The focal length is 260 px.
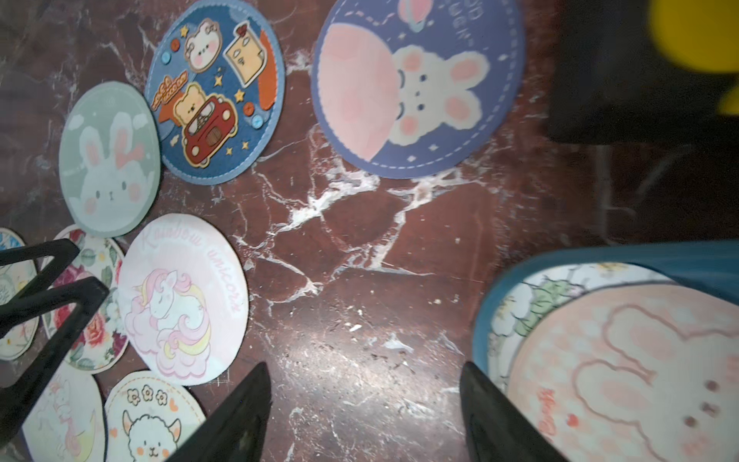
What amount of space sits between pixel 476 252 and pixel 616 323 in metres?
0.10

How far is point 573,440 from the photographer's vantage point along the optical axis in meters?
0.18

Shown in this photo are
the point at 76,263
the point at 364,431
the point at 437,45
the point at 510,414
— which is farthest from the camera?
the point at 76,263

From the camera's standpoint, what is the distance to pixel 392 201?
0.23 m

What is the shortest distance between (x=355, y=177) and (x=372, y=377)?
17.0cm

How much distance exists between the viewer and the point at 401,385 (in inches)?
8.96

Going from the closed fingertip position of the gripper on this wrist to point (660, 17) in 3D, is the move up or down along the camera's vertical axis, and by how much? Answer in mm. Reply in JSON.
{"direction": "up", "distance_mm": 107}

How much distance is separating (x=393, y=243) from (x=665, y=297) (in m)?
0.19

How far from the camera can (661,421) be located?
0.17 metres

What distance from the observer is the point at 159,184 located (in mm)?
300

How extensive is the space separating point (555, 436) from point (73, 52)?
2.104 ft

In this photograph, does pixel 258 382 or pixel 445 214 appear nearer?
pixel 258 382

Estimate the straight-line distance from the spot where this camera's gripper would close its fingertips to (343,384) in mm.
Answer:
171

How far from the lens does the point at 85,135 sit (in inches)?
12.97

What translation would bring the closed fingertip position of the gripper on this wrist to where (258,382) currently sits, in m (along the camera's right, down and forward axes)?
(-0.035, -0.003, -0.010)

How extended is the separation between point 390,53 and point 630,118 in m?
0.17

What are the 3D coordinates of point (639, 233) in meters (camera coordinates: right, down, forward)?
(0.196, 0.004, 0.184)

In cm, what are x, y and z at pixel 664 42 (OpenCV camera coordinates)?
(8.7, -5.0, 7.5)

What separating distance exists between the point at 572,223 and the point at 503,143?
7.6cm

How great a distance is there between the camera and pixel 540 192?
19.9cm

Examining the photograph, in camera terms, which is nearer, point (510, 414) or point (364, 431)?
point (510, 414)

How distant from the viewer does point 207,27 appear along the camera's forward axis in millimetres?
275

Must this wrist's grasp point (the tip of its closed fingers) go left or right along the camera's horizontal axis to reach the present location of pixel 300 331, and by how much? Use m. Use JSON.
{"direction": "left", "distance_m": 0.061}

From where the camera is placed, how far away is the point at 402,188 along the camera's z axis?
22.6 cm

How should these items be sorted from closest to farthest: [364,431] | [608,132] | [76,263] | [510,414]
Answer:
[510,414], [608,132], [364,431], [76,263]

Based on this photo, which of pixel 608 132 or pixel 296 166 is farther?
pixel 296 166

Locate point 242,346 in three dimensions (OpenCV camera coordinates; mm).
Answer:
(-126, 117, 273)
